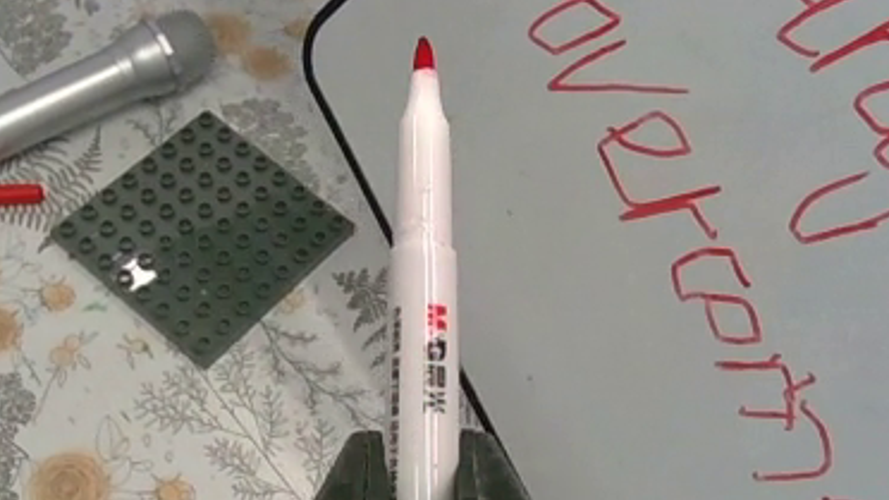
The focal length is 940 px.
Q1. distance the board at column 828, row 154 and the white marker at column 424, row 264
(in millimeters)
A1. About 237 millimeters.

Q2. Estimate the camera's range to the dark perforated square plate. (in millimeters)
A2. About 564 millimeters.

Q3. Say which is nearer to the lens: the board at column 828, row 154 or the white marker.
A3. The white marker.

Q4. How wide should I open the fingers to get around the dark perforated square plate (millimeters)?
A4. About 127 millimeters.

